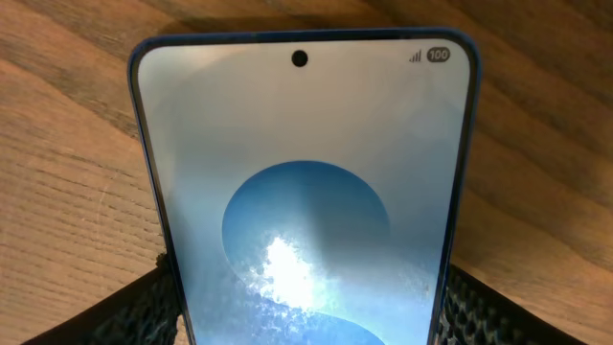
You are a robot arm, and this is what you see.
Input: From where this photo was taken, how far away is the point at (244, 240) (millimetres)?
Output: 79mm
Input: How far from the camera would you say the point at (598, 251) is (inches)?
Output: 3.6in
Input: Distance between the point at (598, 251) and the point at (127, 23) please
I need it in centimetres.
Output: 13.9cm
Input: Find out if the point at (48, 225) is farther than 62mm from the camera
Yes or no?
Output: yes
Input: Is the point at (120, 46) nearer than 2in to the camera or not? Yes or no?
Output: no
